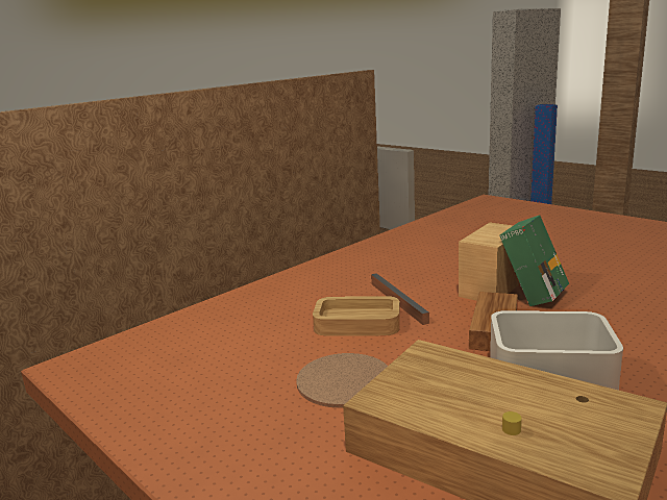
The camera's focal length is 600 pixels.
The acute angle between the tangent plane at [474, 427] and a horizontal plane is 0°.
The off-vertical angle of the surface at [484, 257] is 0°.
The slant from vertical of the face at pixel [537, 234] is 26°.
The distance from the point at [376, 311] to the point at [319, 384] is 16.4 cm.
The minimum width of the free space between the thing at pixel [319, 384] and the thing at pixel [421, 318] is 9.8 cm.
